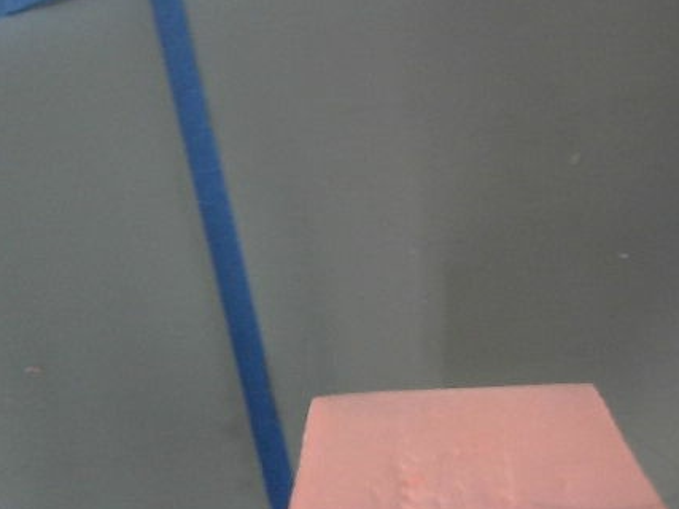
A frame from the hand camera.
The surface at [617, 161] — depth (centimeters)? Around 21.7 cm.
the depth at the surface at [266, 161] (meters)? Around 0.233 m.
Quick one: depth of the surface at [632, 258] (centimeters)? Around 21.9 cm.
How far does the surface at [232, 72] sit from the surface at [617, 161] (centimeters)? Around 12.0 cm.
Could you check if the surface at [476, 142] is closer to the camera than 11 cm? Nope.
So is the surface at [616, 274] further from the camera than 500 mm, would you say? Nope.
